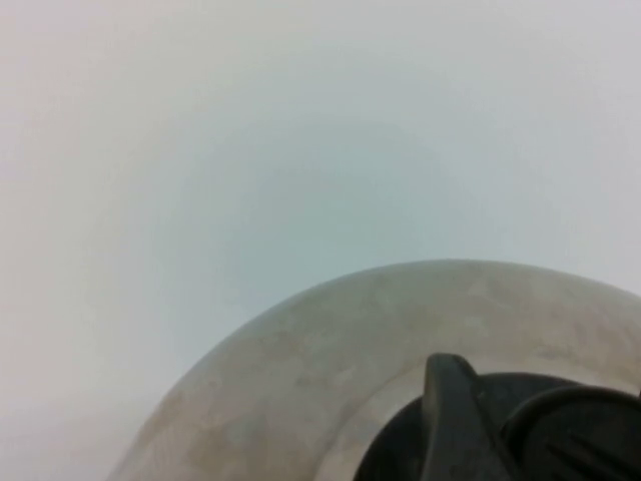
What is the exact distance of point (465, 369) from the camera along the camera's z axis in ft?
0.341

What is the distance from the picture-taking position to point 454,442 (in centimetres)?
8.0

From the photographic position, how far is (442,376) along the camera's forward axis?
0.330 feet

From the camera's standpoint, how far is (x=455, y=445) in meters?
0.080

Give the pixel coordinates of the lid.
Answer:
(330, 361)
